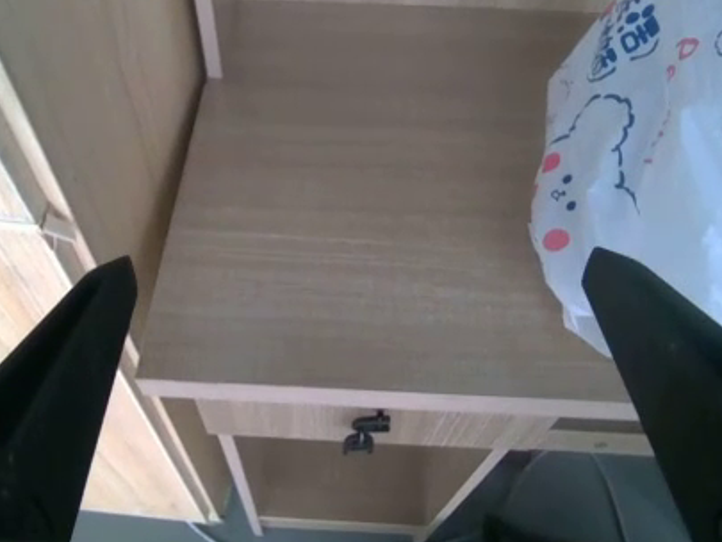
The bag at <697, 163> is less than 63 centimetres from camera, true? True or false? true
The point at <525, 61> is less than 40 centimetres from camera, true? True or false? false
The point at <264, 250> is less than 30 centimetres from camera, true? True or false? false
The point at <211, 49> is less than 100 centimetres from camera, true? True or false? true
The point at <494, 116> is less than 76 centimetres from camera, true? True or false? true
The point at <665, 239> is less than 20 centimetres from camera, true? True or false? false
